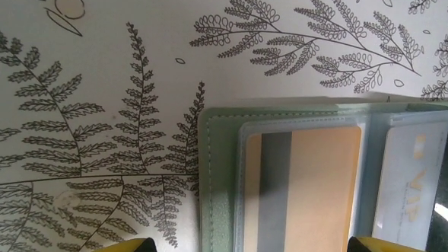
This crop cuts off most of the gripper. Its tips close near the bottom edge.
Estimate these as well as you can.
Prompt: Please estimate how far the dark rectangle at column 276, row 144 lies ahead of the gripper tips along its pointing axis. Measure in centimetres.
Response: 3.4 cm

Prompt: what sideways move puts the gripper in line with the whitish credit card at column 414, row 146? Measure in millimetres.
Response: right 78 mm

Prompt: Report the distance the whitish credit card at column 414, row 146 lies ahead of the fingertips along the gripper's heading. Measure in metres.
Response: 0.056 m

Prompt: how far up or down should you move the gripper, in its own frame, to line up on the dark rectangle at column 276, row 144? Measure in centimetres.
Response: up 2.1 cm

